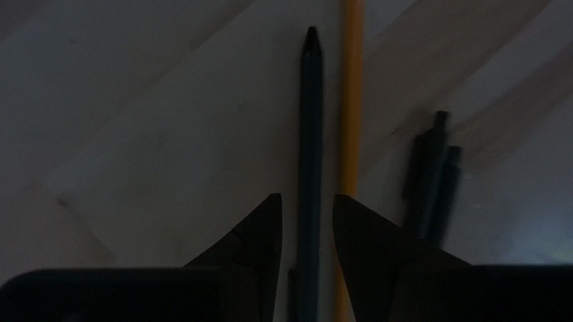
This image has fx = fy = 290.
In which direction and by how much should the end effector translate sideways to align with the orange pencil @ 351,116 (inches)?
0.7 in right.
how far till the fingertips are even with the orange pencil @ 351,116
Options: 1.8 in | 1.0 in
1.0 in
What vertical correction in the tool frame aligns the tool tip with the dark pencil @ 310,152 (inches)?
0.6 in up.
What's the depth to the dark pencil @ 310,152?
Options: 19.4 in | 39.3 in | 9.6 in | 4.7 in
4.7 in
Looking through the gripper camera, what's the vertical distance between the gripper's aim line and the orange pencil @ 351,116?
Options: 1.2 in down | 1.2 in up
1.2 in up
